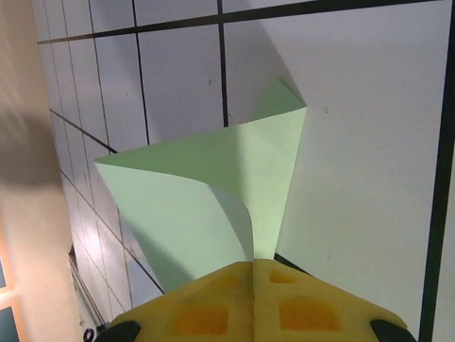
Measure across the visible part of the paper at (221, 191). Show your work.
Actual size ~ 7.1 cm
Edges: (133, 231), (294, 160)
Apparent size = sqrt((294 - 133)**2 + (231 - 160)**2) = 176 px
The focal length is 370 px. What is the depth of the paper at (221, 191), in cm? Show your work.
Distance = focal length * actual size / apparent size = 370 * 7.1 / 176 = 14.9 cm
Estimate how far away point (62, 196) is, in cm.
70.1
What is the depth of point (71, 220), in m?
0.620
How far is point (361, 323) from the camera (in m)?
0.062
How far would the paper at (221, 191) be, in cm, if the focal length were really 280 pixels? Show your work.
Distance = focal length * actual size / apparent size = 280 * 7.1 / 176 = 11.3 cm
